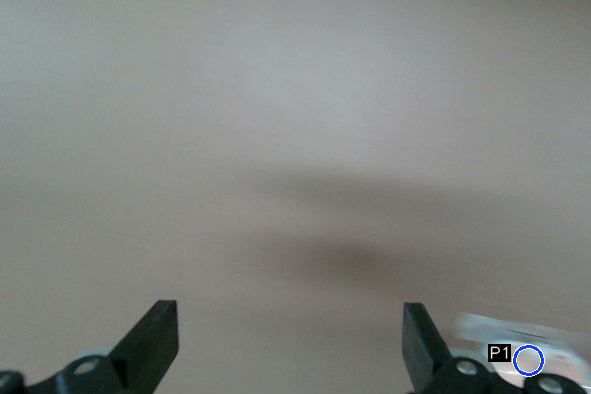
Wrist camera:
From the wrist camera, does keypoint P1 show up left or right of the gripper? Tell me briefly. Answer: From what I can see, right.
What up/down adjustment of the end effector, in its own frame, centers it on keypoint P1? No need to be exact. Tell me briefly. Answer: Go 6 inches down.
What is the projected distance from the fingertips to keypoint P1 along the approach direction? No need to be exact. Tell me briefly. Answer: 9 inches along the approach axis.
